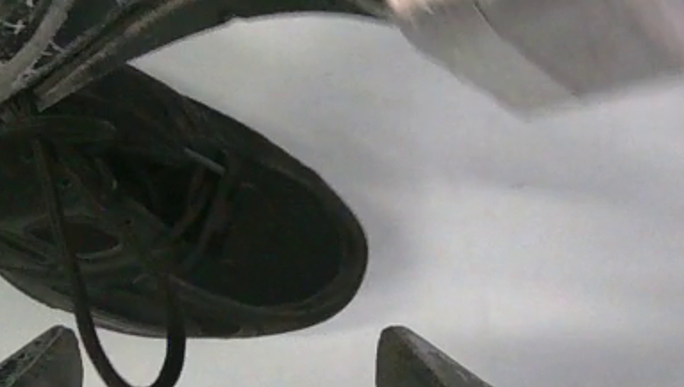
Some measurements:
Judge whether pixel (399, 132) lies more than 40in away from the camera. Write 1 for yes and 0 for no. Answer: 0
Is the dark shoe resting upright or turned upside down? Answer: The shoe is upright, with its top facing the camera.
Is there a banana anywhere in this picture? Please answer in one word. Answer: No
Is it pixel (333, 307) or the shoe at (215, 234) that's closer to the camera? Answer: the shoe at (215, 234)
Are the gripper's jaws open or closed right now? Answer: The gripper is open, with its two jaws apart.
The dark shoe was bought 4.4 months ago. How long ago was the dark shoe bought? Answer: The dark shoe was bought 4.4 months ago.
